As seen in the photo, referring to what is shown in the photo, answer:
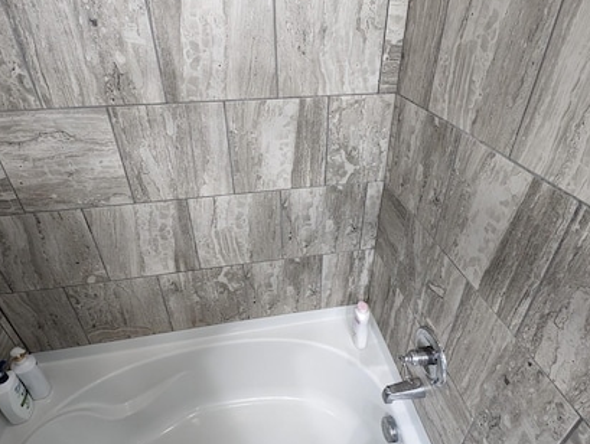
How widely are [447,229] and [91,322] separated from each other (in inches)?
45.8

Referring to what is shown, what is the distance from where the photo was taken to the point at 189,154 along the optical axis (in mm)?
993

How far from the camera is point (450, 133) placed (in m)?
0.77

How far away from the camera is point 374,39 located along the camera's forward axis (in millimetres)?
920

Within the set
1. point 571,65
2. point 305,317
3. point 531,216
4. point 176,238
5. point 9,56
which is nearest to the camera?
point 571,65

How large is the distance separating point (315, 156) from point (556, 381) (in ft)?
2.47

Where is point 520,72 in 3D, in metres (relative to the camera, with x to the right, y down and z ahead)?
(0.37, -0.25, 0.56)

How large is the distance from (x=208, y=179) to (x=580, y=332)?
35.2 inches

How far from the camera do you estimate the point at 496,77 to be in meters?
0.61

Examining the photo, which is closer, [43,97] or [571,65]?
[571,65]

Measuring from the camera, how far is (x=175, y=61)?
34.2 inches

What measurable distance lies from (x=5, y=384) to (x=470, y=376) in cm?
126

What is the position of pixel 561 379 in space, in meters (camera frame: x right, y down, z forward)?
(0.41, 0.24, 0.56)

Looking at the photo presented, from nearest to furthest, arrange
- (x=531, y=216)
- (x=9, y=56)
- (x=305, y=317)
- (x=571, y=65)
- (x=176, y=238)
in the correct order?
(x=571, y=65) < (x=531, y=216) < (x=9, y=56) < (x=176, y=238) < (x=305, y=317)

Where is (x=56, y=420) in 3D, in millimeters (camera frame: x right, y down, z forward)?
(-749, 617, 1178)

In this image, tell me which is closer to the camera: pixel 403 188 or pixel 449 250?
pixel 449 250

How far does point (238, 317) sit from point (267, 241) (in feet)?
1.16

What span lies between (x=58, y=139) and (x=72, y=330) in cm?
68

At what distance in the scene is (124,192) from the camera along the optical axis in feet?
3.34

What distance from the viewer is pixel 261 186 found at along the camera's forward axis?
3.57ft

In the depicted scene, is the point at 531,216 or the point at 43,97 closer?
the point at 531,216

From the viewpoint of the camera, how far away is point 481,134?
26.5 inches

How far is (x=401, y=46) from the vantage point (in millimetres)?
938
